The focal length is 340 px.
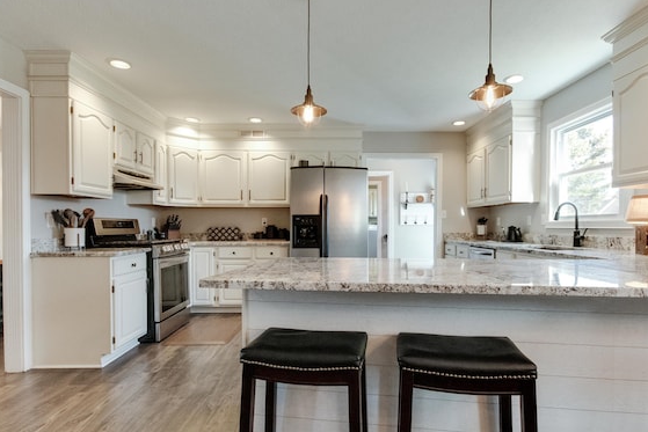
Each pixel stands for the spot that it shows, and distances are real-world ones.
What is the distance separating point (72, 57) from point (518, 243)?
4282mm

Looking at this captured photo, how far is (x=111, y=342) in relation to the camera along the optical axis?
2672 mm

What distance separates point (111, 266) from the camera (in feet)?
8.83

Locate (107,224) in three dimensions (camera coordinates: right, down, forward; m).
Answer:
(-2.12, 0.08, 3.41)

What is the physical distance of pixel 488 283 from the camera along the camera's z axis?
112 cm

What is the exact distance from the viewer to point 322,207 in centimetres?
394

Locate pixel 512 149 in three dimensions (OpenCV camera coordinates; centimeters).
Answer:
(201, -70, 353)

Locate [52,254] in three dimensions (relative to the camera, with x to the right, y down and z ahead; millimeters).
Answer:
(-2055, 295, 2643)

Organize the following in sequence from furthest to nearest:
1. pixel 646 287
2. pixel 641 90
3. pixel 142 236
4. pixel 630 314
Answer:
pixel 142 236, pixel 641 90, pixel 630 314, pixel 646 287

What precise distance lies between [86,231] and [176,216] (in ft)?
5.17

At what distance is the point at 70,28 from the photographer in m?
2.32

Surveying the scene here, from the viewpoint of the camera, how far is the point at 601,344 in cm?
126

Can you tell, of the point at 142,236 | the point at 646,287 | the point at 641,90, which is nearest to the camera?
the point at 646,287

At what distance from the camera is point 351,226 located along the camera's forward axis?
13.1 ft

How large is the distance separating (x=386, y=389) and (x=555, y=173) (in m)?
3.04

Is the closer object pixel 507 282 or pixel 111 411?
pixel 507 282

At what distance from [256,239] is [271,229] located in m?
0.26

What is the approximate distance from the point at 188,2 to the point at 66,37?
107 centimetres

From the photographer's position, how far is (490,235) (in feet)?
15.0

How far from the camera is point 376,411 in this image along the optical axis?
4.58ft

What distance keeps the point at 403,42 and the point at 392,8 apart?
0.40 meters

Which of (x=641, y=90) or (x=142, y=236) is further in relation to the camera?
(x=142, y=236)
